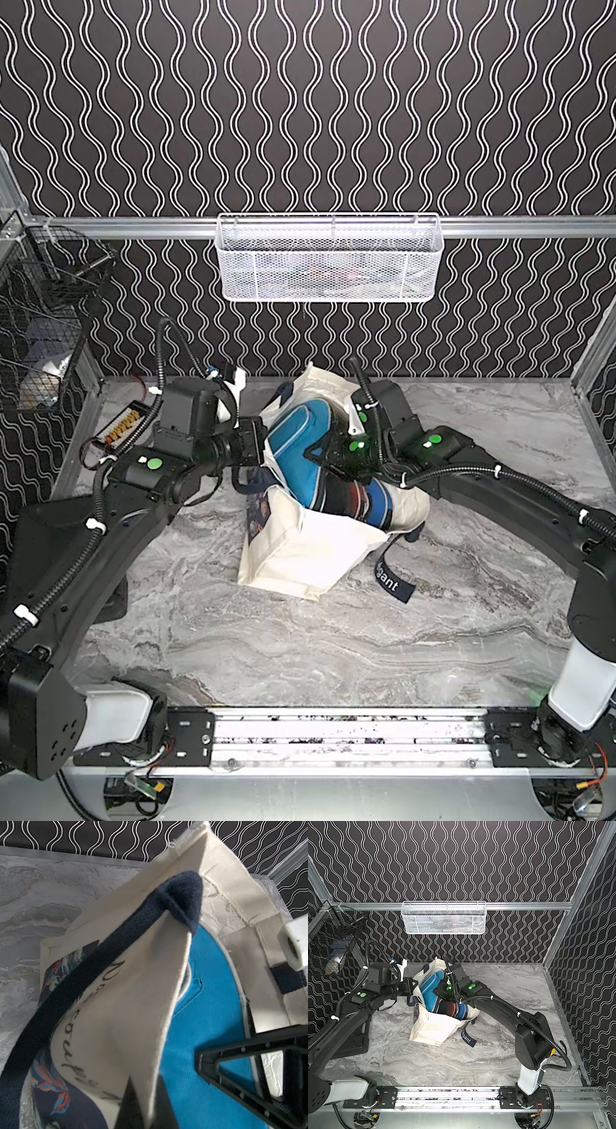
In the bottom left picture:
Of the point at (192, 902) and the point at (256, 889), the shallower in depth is the point at (192, 902).
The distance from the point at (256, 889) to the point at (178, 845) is 126 millimetres.
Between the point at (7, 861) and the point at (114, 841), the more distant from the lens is the point at (114, 841).
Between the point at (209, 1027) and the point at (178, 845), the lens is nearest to the point at (178, 845).
